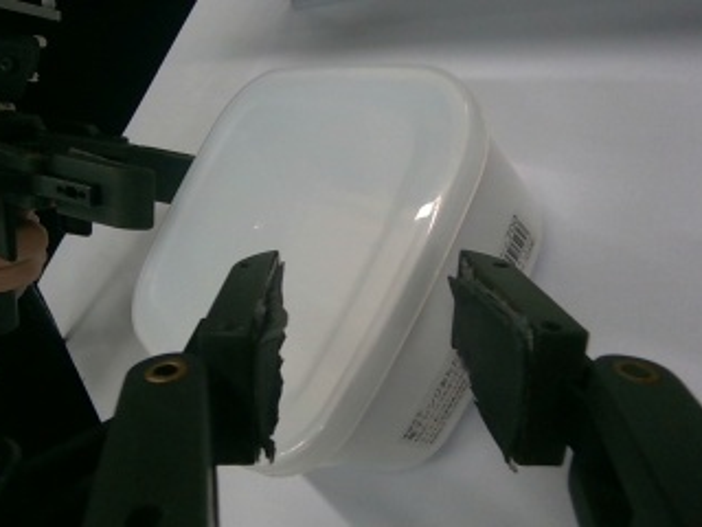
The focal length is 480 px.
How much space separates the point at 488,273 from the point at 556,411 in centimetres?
2.6

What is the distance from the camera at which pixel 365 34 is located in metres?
0.264

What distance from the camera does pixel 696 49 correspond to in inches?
5.90

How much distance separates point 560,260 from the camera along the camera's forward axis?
152 millimetres

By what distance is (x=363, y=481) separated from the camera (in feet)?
0.545

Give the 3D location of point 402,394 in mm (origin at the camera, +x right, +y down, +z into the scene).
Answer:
(13, 33, 123)

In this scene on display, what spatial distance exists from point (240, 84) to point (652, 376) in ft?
1.091

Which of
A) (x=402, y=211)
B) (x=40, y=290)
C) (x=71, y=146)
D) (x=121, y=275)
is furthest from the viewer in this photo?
(x=40, y=290)

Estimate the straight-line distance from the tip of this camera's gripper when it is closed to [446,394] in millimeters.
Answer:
46

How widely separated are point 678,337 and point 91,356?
34.3cm

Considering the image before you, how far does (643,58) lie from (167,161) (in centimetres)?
18.7

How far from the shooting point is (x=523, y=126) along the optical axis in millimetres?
179

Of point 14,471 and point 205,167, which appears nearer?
point 14,471

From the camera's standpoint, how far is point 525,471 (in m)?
0.136

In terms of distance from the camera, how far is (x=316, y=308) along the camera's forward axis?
118 millimetres

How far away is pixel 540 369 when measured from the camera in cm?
7.1

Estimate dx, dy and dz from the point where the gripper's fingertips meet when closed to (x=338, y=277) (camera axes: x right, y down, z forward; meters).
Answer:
(-0.006, -0.003, 0.004)

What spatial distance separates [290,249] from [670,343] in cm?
10.2

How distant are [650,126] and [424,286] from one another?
9.9 cm

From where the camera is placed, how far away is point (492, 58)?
0.200m

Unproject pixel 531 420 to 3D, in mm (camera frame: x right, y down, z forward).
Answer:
(28, 24, 75)

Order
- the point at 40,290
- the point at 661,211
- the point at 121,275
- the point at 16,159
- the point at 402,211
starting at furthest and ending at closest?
1. the point at 40,290
2. the point at 121,275
3. the point at 16,159
4. the point at 661,211
5. the point at 402,211

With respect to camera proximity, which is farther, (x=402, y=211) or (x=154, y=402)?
(x=402, y=211)

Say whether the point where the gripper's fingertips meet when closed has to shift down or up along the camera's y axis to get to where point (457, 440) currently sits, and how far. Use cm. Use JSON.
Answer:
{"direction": "down", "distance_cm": 4.9}

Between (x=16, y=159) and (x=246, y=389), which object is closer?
(x=246, y=389)

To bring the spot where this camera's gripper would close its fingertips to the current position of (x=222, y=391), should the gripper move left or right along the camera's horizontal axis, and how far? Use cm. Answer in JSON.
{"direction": "left", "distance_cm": 2.4}

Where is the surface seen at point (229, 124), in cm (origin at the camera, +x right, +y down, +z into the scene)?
(-4.7, -5.4, 18.3)
